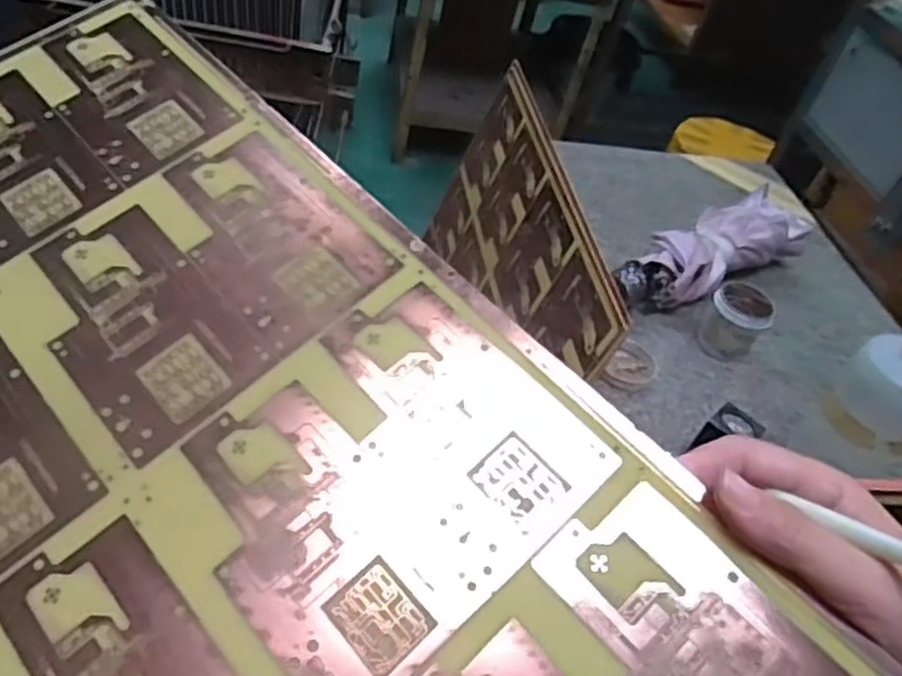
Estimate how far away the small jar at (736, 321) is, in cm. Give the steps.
Edges: (751, 284), (721, 360)
Actual size ≈ 8.2 cm
Apparent size = √((751 - 721)² + (360 - 284)²) = 82 px
Focal length ≈ 750 px
Distance = focal length × actual size / apparent size = 750 × 8.2 / 82 = 75.0 cm
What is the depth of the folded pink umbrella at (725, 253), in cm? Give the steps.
Edges: (625, 303), (807, 219)
Actual size ≈ 22.1 cm
Apparent size = √((807 - 625)² + (303 - 219)²) = 200 px
Distance = focal length × actual size / apparent size = 750 × 22.1 / 200 = 82.9 cm
